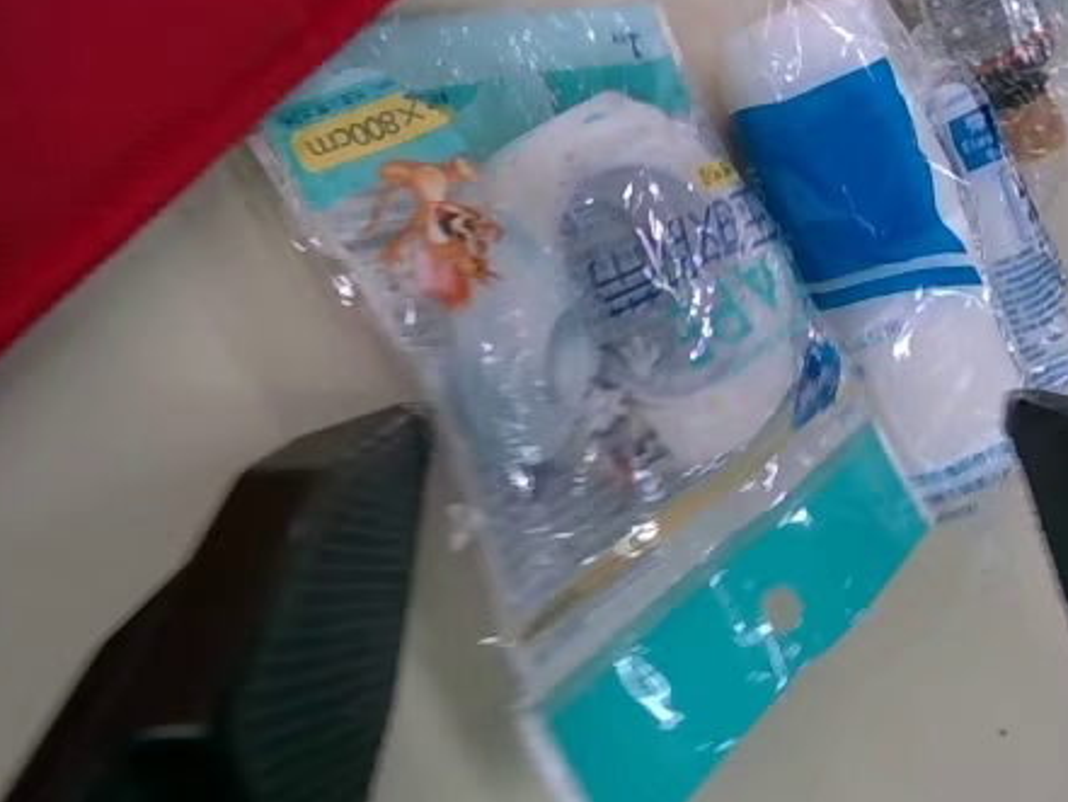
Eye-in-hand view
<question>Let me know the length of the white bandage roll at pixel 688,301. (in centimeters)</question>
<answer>5.0 centimeters</answer>
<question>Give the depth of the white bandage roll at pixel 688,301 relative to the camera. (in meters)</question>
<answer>0.128 meters</answer>
